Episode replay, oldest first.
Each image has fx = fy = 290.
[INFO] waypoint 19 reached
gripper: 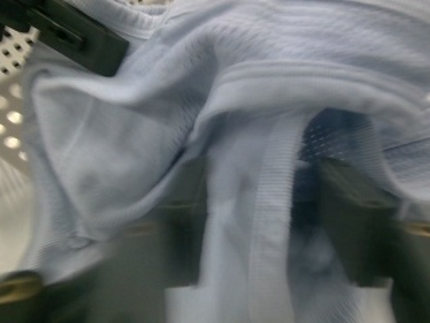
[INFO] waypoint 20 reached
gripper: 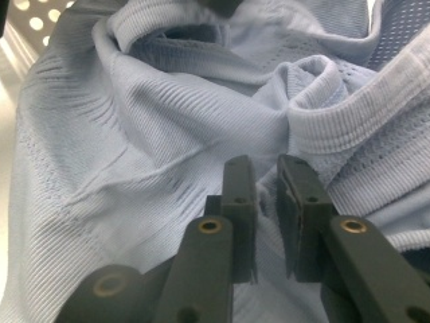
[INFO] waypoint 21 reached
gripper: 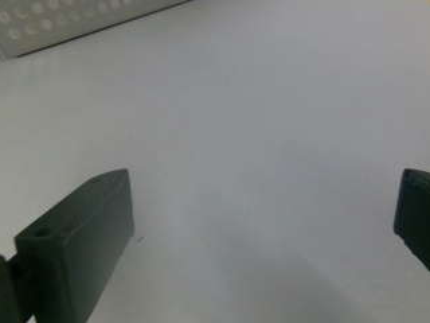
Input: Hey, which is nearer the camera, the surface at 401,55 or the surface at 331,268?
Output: The surface at 331,268.
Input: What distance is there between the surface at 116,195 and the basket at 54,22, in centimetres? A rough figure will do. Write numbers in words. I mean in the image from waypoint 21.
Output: Thirty centimetres.
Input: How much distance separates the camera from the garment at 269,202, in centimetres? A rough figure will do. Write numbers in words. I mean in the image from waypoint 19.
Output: Nine centimetres.
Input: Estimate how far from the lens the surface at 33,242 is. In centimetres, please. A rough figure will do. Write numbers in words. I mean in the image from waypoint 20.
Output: Ten centimetres.
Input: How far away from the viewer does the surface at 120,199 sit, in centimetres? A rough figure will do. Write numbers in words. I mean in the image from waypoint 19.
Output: Fifteen centimetres.
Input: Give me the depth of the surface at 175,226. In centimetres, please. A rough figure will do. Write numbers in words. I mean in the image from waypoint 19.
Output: Seven centimetres.
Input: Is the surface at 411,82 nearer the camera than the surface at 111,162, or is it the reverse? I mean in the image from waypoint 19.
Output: The surface at 411,82.
